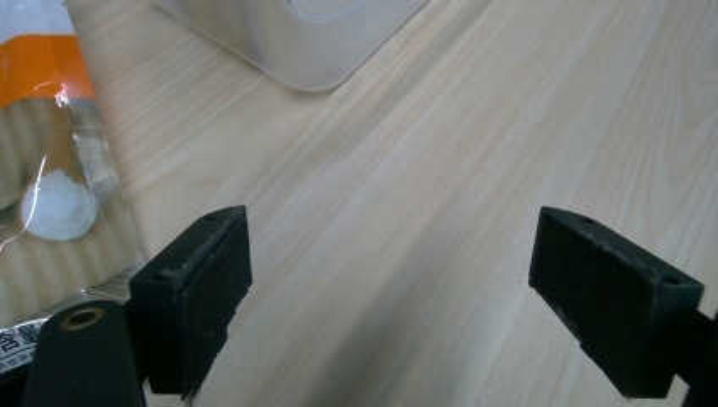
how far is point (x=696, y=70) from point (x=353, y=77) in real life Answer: 20.6 centimetres.
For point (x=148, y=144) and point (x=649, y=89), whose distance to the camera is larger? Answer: Point (x=649, y=89).
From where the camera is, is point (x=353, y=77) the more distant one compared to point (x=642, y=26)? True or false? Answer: False.
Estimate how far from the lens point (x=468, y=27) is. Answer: 21.9 centimetres.
